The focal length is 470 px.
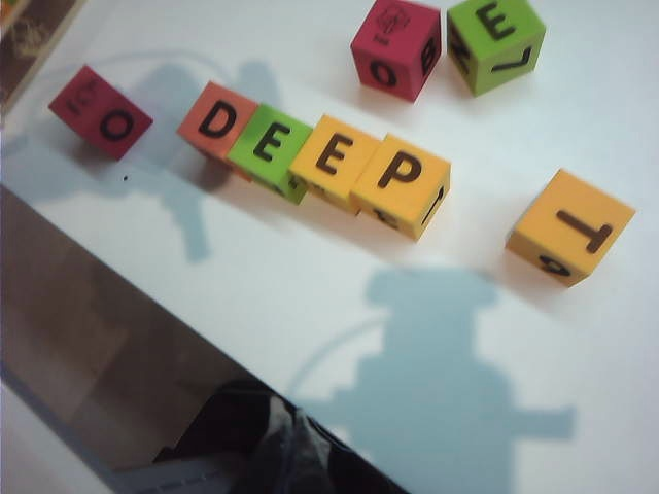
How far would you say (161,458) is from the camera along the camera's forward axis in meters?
1.004

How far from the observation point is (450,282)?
34.2 cm

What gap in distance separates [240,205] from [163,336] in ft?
3.090

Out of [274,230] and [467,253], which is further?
[274,230]

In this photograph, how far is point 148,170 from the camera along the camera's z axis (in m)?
0.425

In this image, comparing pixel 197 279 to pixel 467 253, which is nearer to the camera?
pixel 467 253

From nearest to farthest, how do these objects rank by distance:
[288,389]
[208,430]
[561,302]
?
[561,302] < [288,389] < [208,430]

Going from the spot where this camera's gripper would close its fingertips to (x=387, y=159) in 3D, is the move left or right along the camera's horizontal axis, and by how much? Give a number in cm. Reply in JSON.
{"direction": "right", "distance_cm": 4.5}

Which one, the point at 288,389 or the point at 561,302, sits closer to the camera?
the point at 561,302

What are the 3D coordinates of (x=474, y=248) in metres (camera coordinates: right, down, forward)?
(0.102, 0.002, 0.344)

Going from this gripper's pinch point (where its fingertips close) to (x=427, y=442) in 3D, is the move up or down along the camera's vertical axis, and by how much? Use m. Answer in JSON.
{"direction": "down", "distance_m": 0.096}

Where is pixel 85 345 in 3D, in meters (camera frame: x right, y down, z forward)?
(-0.671, 0.269, 1.266)

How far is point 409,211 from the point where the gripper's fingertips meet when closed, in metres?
0.230

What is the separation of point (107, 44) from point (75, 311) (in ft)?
3.378

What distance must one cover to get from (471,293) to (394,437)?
114mm

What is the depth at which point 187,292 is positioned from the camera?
1.268ft

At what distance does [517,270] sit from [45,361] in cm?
135.4

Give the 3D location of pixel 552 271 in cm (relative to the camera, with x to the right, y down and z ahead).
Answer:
(14.4, 1.7, 31.3)

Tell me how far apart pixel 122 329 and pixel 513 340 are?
1168mm

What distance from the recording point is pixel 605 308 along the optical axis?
0.316 m

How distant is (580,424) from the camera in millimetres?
302

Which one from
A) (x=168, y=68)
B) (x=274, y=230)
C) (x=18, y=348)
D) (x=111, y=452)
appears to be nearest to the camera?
(x=274, y=230)

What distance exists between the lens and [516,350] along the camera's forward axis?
1.055 feet

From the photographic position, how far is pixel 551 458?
0.989 ft

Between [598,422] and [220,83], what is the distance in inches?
15.78

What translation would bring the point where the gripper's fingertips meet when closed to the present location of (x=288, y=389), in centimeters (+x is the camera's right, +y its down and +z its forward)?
(-2.6, 7.0, 25.3)

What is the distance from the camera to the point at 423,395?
0.327 metres
